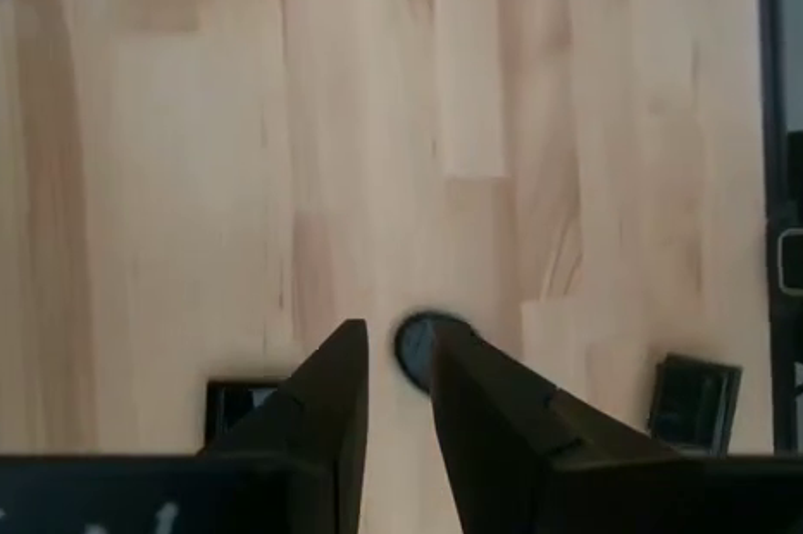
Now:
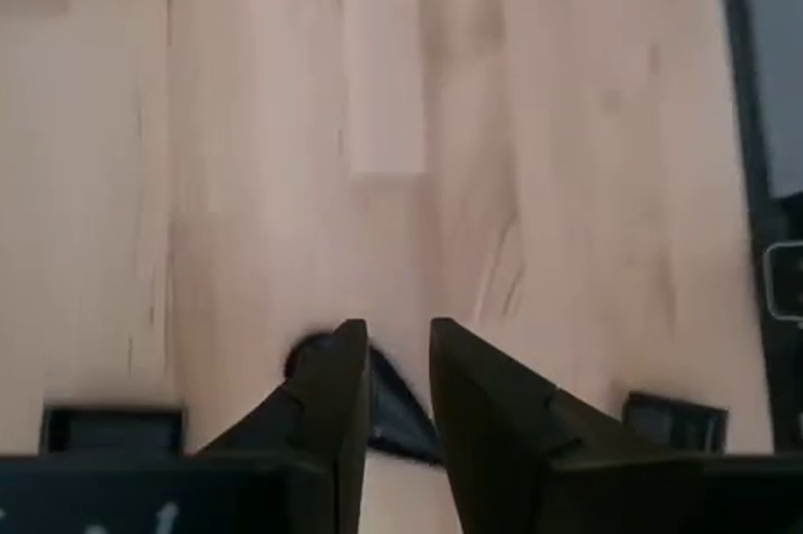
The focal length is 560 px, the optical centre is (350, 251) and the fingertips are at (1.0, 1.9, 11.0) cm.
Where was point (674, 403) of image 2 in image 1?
[699, 363]
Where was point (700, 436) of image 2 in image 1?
[716, 389]
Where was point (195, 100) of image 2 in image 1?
[310, 110]
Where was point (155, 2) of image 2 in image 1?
[272, 18]
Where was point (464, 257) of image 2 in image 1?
[534, 246]
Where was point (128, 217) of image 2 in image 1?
[258, 217]
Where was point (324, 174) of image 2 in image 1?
[420, 174]
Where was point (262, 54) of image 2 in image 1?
[366, 67]
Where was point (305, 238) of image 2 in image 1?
[405, 232]
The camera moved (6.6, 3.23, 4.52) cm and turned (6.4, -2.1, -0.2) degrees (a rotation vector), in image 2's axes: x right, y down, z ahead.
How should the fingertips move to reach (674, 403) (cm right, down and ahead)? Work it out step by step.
In image 1: (699, 363)
Lens distortion: small
Corrected for the turn = (699, 363) rotated by (-6.4, 2.1, 0.2) degrees = (739, 435)
Shift in x = 739 - 674 = 65 px
Pixels from centre = 739 - 350 = 389 px
Depth = (focal length · move right - pixels from centre · move ahead) / shift = (560 · 6.6 - 389 · 4.52) / 65 = (3696 - 1758.28) / 65 = 1937.72 / 65 = 29.8 cm
Right of the camera ≈ 17.4 cm
Down from the camera ≈ 8.2 cm
Offset = (right, down, depth) - fingertips = (17.4, 8.2, 29.8) - (1.0, 1.9, 11.0) = (16.4, 6.3, 18.8) cm
If I closed now, would that point be between the fingertips? no
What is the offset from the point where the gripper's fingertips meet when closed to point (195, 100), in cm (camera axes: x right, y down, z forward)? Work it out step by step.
In image 1: (310, 110)
Lens distortion: small
Corrected for the turn = (310, 110) rotated by (-6.4, 2.1, 0.2) degrees = (332, 175)
Shift in x = 332 - 195 = 137 px
Pixels from centre = 332 - 350 = -18 px
Depth = (focal length · move right - pixels from centre · move ahead) / shift = (560 · 6.6 - (-18) · 4.52) / 137 = (3696 - (-81.36)) / 137 = 3777.36 / 137 = 27.6 cm
Right of the camera = (x - centre x) · depth / focal length = (195 - 350) · 27.6 / 560 = -7.6 cm
Down from the camera = (y - centre y) · depth / focal length = (100 - 251) · 27.6 / 560 = -7.4 cm
Offset = (right, down, depth) - fingertips = (-7.6, -7.4, 27.6) - (1.0, 1.9, 11.0) = (-8.6, -9.3, 16.6) cm
If I closed now, would that point be between the fingertips? no
